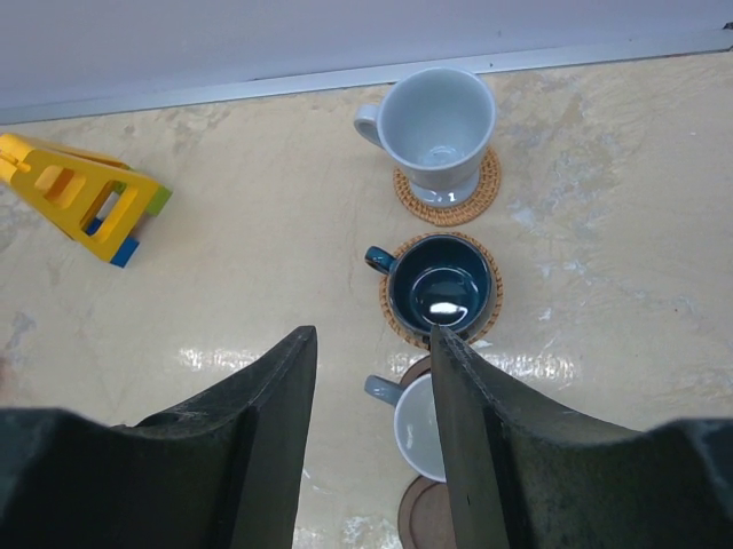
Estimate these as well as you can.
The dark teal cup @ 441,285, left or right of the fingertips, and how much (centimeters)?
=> 5.8 to the right
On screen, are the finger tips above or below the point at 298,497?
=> above
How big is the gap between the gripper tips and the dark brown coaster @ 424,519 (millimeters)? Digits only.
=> 273
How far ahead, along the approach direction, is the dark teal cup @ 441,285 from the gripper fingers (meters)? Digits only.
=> 0.166
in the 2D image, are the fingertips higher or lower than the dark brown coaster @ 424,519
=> higher
